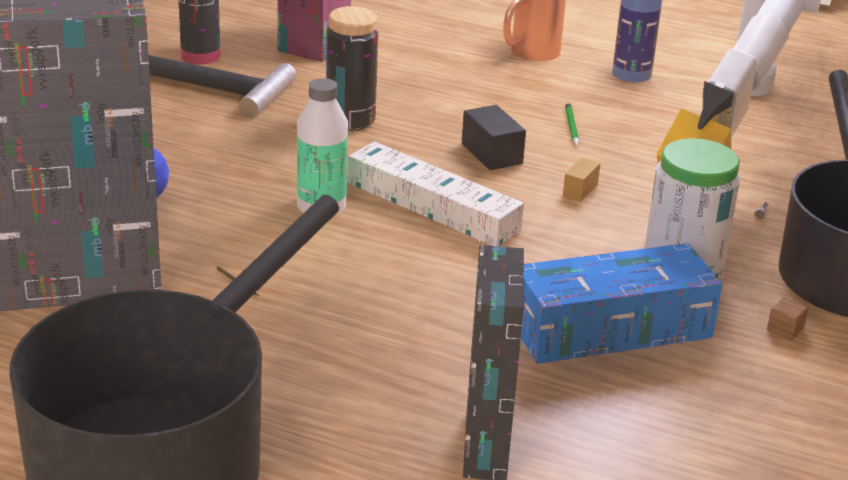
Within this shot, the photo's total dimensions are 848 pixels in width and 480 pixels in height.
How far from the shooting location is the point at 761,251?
1599 millimetres

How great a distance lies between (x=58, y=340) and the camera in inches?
49.32

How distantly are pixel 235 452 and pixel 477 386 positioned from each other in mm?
202

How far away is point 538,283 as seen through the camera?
4.608 ft

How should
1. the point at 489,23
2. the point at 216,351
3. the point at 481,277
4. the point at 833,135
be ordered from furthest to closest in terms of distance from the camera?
1. the point at 489,23
2. the point at 833,135
3. the point at 216,351
4. the point at 481,277

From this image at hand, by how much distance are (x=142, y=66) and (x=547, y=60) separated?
78.3cm

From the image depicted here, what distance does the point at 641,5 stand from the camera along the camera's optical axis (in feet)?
6.21

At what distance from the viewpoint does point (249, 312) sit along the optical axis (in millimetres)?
1456

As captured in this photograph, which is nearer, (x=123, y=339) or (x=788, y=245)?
(x=123, y=339)

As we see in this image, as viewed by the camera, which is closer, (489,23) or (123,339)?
(123,339)

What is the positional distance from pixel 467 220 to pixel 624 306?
25.3cm

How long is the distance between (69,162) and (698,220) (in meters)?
0.61

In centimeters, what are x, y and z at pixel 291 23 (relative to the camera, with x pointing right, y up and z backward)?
(-17.4, 28.5, -194.7)

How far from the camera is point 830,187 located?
62.84 inches

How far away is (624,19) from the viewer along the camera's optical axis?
1913 millimetres

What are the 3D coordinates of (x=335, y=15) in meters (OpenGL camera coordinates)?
(-0.104, 0.264, -1.737)

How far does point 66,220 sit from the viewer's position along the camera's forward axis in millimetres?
1402
